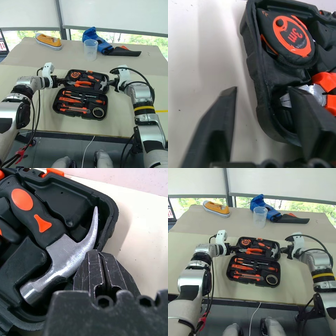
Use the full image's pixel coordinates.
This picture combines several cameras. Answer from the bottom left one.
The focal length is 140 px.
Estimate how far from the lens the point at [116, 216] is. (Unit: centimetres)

About 13.3 centimetres.

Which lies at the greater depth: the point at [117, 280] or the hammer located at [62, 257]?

It's the hammer located at [62, 257].

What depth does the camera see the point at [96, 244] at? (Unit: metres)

The point at [96, 244] sits about 0.116 metres away.

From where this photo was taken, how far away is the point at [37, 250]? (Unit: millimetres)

The point at [37, 250] sits about 114 millimetres away.

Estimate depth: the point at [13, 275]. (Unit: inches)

Estimated at 4.2 inches.

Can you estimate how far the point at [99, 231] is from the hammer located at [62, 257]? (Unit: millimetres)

approx 49 millimetres

